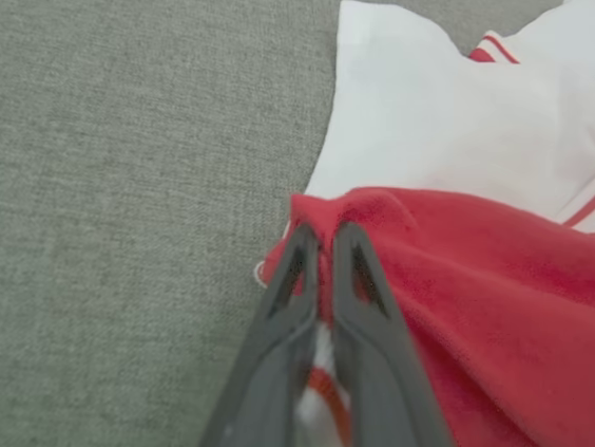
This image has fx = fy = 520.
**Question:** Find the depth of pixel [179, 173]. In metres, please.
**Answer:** 0.147 metres.

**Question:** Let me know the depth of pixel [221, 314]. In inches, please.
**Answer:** 5.1 inches.

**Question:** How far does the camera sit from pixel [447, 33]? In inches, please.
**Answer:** 9.3 inches.

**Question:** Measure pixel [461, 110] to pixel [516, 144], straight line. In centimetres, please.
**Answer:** 2.4 centimetres.

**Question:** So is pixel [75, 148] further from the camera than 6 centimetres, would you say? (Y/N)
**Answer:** Y.

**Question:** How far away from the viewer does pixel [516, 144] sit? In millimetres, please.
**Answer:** 188 millimetres.

